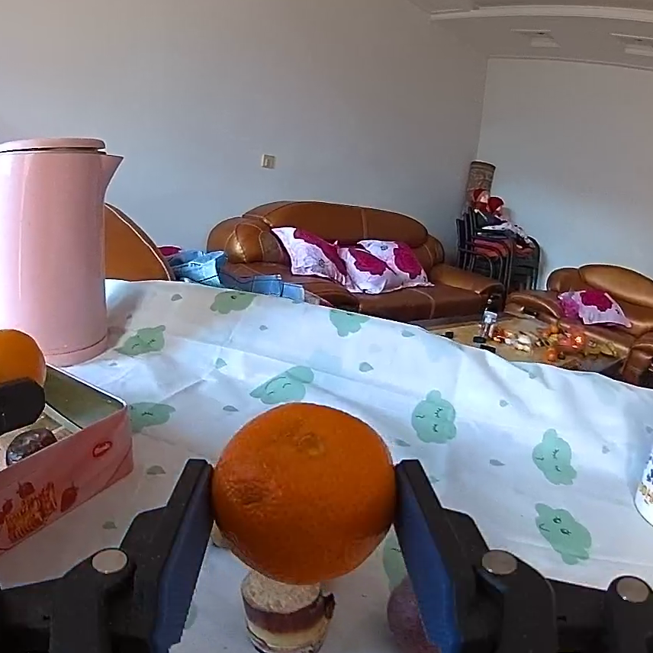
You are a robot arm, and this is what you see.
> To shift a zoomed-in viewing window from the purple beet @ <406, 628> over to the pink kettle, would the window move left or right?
left
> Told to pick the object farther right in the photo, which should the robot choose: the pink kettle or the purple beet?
the purple beet
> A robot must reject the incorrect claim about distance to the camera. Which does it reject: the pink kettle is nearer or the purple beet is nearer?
the pink kettle is nearer
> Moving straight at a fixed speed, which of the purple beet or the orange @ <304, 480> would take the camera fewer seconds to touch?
the orange
